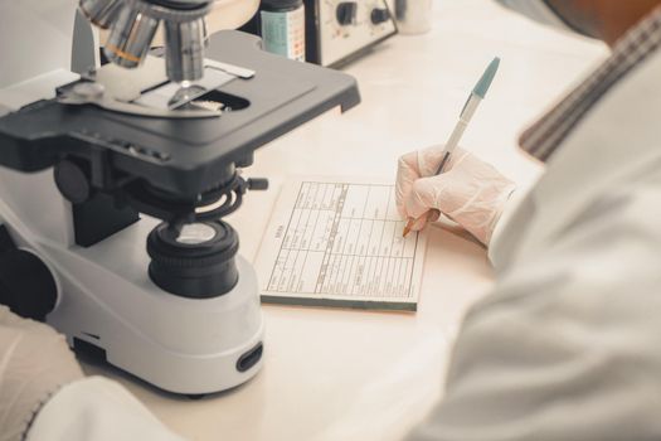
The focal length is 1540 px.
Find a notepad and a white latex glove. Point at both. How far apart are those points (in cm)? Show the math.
Notepad: at (340, 247), depth ≈ 106.4 cm
White latex glove: at (451, 190), depth ≈ 107.7 cm
Offset across the image ≈ 8.7 cm
Depth offset = 107.7 − 106.4 = 1.3 cm
Distance = √(offset across the image² + depth offset²) = √(8.7² + 1.3²) = 8.8 cm
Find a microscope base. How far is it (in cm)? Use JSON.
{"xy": [160, 323], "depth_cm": 94.0}
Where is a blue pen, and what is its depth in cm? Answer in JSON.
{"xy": [463, 121], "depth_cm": 109.2}
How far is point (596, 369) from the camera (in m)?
0.647
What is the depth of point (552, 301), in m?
0.659
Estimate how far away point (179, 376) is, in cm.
94.4
